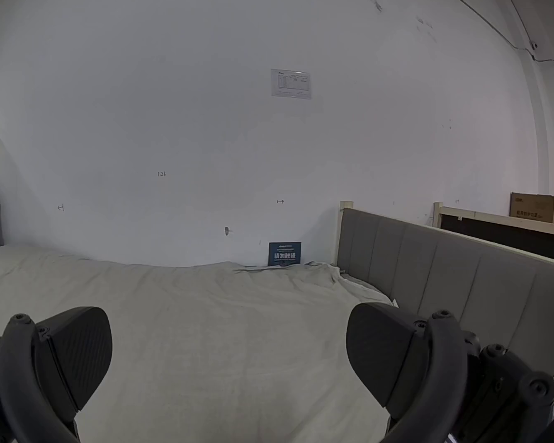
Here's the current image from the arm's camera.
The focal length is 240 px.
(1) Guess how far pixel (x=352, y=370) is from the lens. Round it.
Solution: 48 cm
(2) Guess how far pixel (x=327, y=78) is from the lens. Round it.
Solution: 116 cm
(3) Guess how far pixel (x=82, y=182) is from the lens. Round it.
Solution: 95 cm
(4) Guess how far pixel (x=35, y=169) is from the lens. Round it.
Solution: 85 cm
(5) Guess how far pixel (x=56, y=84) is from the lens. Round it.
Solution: 79 cm
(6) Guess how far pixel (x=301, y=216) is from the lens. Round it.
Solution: 126 cm
